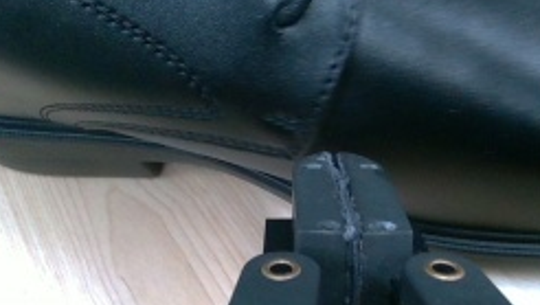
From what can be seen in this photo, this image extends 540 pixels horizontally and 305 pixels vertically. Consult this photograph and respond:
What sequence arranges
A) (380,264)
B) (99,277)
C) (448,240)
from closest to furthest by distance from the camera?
(380,264) < (448,240) < (99,277)

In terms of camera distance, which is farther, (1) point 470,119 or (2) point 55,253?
(2) point 55,253

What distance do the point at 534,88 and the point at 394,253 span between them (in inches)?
1.77

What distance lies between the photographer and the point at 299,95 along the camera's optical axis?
0.363 ft

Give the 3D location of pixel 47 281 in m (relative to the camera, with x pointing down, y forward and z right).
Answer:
(0.046, 0.170, -0.078)

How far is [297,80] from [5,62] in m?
0.071

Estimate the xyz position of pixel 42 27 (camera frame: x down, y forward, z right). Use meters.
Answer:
(-0.028, 0.110, -0.051)

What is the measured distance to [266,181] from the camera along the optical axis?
0.517ft

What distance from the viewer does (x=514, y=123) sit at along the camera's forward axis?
0.090 m

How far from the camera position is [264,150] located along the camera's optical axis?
0.357 ft

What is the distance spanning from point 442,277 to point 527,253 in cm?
7.2

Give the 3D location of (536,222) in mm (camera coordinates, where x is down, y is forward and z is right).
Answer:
(17, 108, 63)

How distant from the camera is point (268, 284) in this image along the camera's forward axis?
2.64 inches

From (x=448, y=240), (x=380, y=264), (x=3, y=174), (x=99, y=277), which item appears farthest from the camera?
(x=3, y=174)

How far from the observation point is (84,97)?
0.410 ft

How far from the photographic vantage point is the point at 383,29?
108 mm

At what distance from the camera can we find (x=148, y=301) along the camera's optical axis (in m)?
0.159

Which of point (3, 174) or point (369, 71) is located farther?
point (3, 174)

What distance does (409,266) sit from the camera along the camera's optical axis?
0.236 feet

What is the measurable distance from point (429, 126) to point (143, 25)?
66 millimetres

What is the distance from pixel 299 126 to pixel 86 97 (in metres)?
0.061

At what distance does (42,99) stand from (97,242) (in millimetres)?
62
